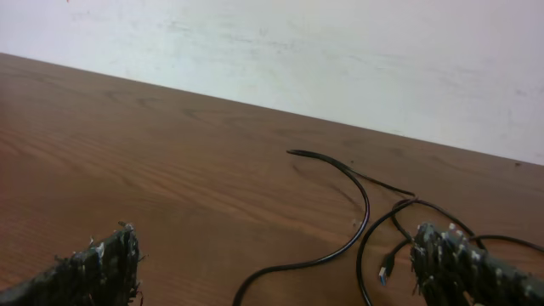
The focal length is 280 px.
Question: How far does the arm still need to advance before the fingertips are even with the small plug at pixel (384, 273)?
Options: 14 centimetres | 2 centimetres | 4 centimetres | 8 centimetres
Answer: 14 centimetres

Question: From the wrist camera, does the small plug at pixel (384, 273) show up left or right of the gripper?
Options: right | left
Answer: right

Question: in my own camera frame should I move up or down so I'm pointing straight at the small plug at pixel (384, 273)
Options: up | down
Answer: down

